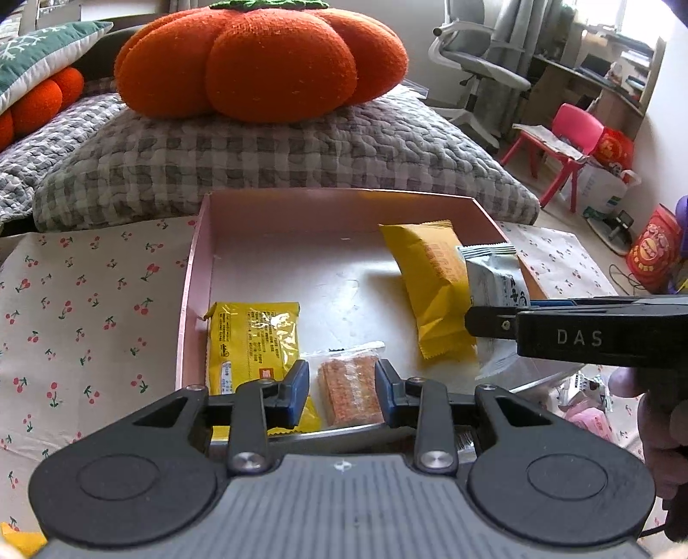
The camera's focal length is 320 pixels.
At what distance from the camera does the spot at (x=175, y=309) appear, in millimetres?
I'd estimate 211 mm.
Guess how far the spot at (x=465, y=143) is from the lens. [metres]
It's roughly 0.36 m from the lens.
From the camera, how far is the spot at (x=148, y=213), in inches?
It's roughly 10 in from the lens.
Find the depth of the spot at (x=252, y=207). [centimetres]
Close to 25 cm.
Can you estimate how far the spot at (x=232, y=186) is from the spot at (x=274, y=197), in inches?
My estimate is 2 in.
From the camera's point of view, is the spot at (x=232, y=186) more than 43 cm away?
no
